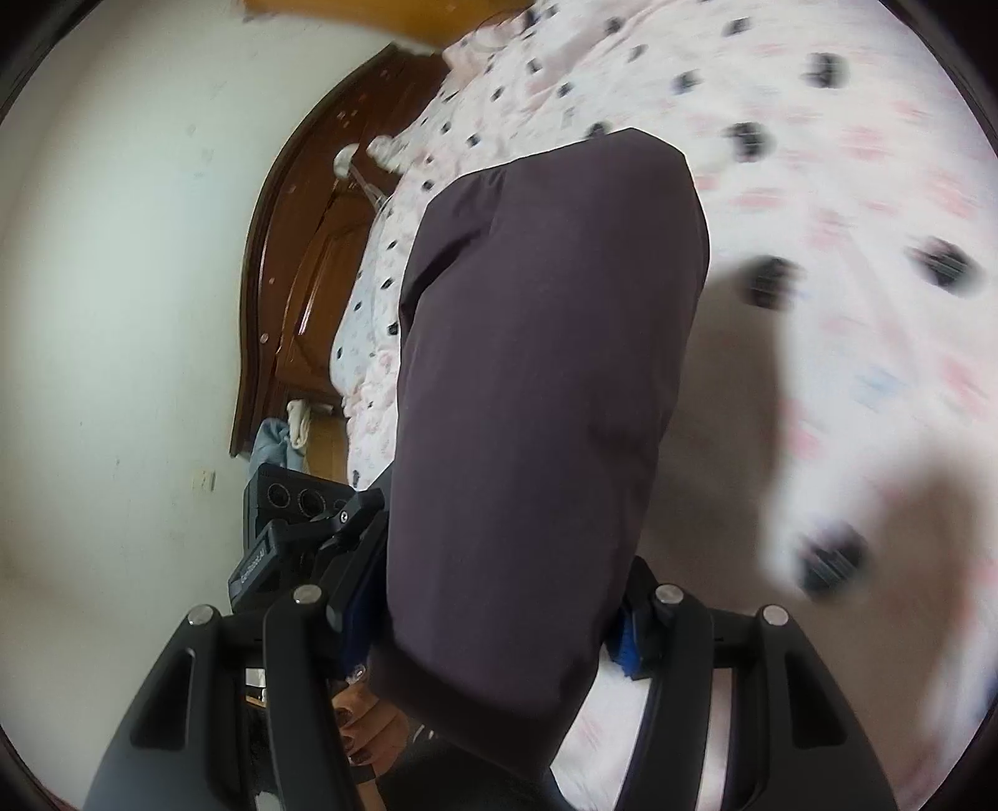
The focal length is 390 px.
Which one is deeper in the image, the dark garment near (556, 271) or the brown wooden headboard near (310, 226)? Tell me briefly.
The brown wooden headboard, by depth.

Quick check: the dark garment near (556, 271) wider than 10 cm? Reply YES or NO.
NO

